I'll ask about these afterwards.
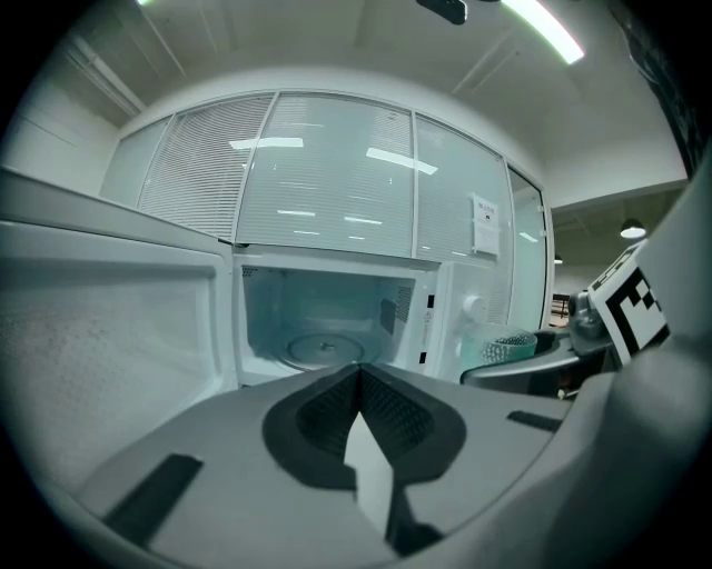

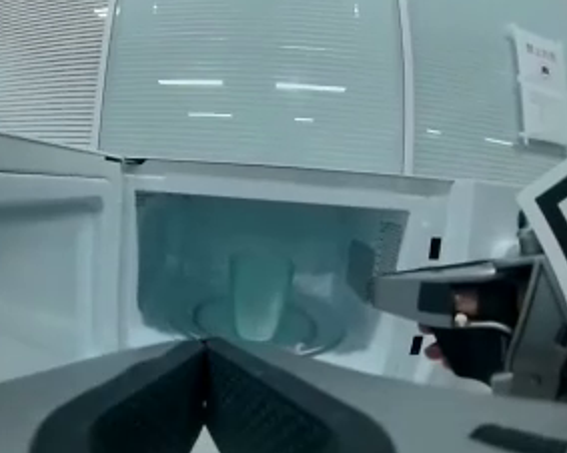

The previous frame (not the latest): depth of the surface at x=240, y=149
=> About 797 mm
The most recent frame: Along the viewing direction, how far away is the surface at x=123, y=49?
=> About 866 mm
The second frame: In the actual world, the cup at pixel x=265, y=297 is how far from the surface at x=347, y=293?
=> About 92 mm
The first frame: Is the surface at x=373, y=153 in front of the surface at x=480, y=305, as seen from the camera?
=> Nope
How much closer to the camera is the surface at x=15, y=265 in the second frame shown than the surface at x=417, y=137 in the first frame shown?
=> 860 mm
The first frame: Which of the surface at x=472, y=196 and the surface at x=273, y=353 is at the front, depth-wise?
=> The surface at x=273, y=353
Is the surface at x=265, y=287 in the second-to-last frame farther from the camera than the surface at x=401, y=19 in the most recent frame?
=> Nope
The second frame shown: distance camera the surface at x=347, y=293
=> About 347 mm
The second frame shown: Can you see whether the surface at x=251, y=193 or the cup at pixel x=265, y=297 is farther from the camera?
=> The cup at pixel x=265, y=297
